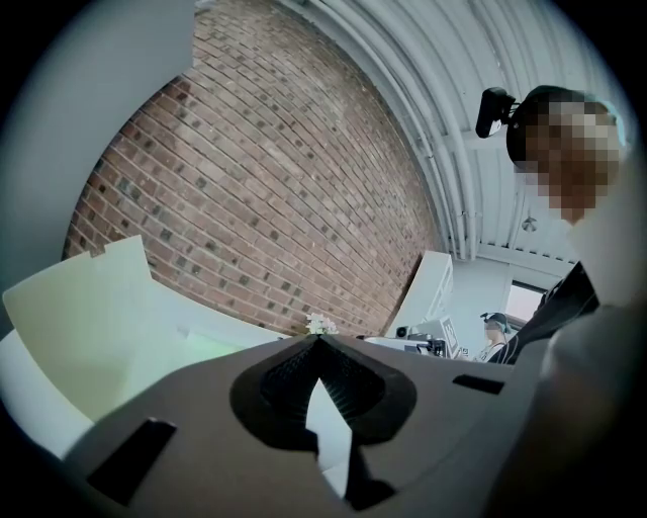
**What distance is pixel (433, 188) from the camera at, in centimeters? Use a full sentence.**
The camera is separated from pixel (433, 188) by 142.6 cm.

**Depth to pixel (311, 223), please. Give it in centimeters. Use a full sentence.**
The scene depth at pixel (311, 223) is 74.3 cm.

**What distance separates pixel (368, 134) from the camera, in centimeters? Use a full sentence.**
By my estimate, pixel (368, 134) is 82.3 cm from the camera.

**Need depth of pixel (416, 258) from the camera. Give it in centimeters. Use a full sentence.**
The camera sees pixel (416, 258) at a depth of 146.1 cm.

**Which is nearest the camera out of pixel (207, 260) and pixel (258, 325)? Use a full sentence.**
From the camera's viewpoint, the closer of pixel (207, 260) and pixel (258, 325) is pixel (207, 260).

**How far is pixel (214, 249) from me, looking through this camera, in centimeters? Use a full sentence.**
From the lens, pixel (214, 249) is about 53.2 cm away.

**Based on this photo, what's the distance between pixel (214, 249) and pixel (368, 134), in centimeters? Use a full sentence.**
The distance separating pixel (214, 249) and pixel (368, 134) is roughly 111.9 cm.

